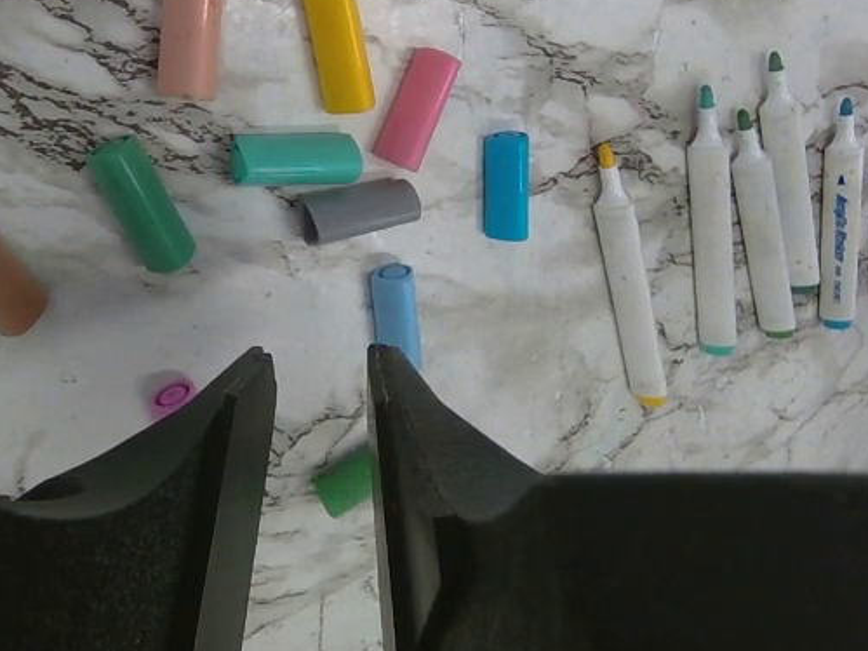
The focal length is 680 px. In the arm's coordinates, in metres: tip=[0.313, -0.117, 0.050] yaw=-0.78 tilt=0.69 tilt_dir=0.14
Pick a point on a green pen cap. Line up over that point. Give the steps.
Green pen cap: pixel (124, 171)
Spot straight below the gripper: (261, 304)
Gap right in the image ≈ -0.032 m
Gap up in the image ≈ 0.040 m
Image right, in the arm's axes = (cos(yaw), sin(yaw)) = (cos(-0.78), sin(-0.78)) = (0.711, -0.703)
Image up, in the arm's axes = (-sin(yaw), cos(yaw)) = (0.703, 0.711)
Move = gap right · image right + gap up · image up = -0.032 · (0.711, -0.703) + 0.040 · (0.703, 0.711) = (0.005, 0.051) m
New position = tip + move = (0.313, -0.117) + (0.005, 0.051) = (0.318, -0.066) m
Length of the move = √(0.005² + 0.051²) = 0.051 m
Already lined up (within 0.02 m)? 0.051 ≥ 0.02, so no
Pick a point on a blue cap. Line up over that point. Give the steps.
Blue cap: pixel (507, 195)
Spot straight below the gripper: (261, 304)
Gap right in the image ≈ 0.072 m
Gap up in the image ≈ 0.022 m
Image right, in the arm's axes = (cos(yaw), sin(yaw)) = (cos(-0.78), sin(-0.78)) = (0.711, -0.703)
Image up, in the arm's axes = (-sin(yaw), cos(yaw)) = (0.703, 0.711)
Move = gap right · image right + gap up · image up = 0.072 · (0.711, -0.703) + 0.022 · (0.703, 0.711) = (0.067, -0.035) m
New position = tip + move = (0.313, -0.117) + (0.067, -0.035) = (0.380, -0.152) m
Length of the move = √(0.067² + (-0.035)²) = 0.076 m
Already lined up (within 0.02 m)? 0.076 ≥ 0.02, so no
